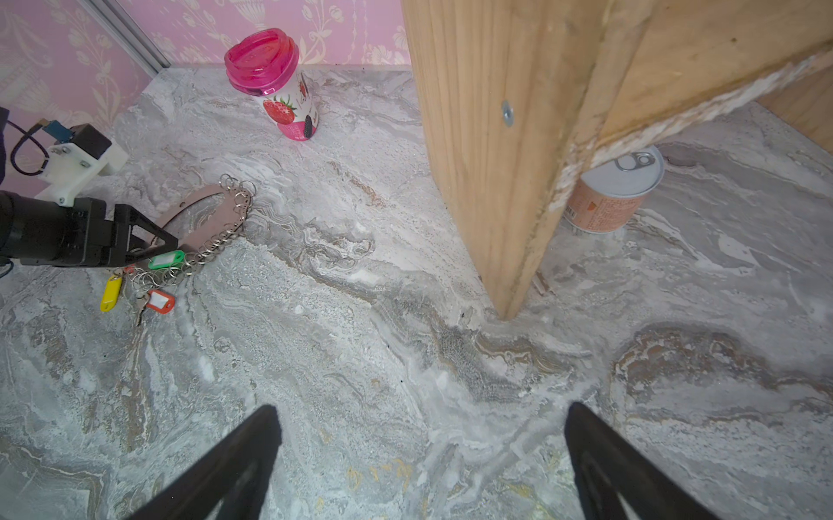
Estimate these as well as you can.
Suppose a robot must pull the pink-lidded cup, not push it, so it lines up with the image centre. Which side of the pink-lidded cup should the gripper hold, right or left?
[a] right [b] left
a
From the viewpoint of someone looking back toward the camera, is the pink-lidded cup on their left or right?
[a] left [b] right
b
If the red tag seen at (159, 300) were pushed sideways toward the image's nearest edge, would it go right or left?
[a] left [b] right
a
Which direction, left or right, do you sweep the red tag seen at (159, 300) to get it farther from the gripper, as the camera sees it?
[a] right [b] left
b
